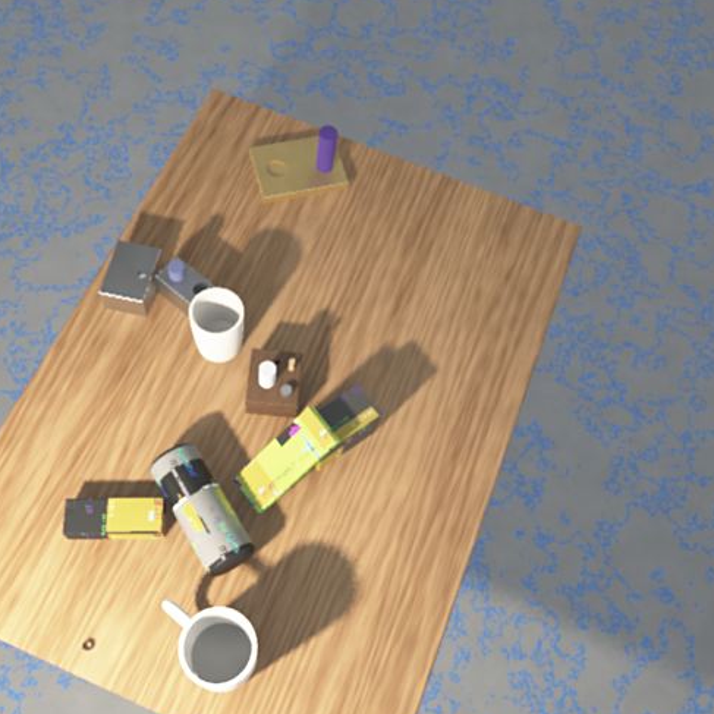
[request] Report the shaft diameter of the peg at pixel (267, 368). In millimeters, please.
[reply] 17
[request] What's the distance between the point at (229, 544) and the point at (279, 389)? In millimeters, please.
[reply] 180
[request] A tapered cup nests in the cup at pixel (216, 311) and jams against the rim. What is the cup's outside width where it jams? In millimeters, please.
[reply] 53
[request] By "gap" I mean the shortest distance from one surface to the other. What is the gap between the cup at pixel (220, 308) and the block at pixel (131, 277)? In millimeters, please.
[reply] 63
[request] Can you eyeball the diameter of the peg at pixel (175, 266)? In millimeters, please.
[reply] 18
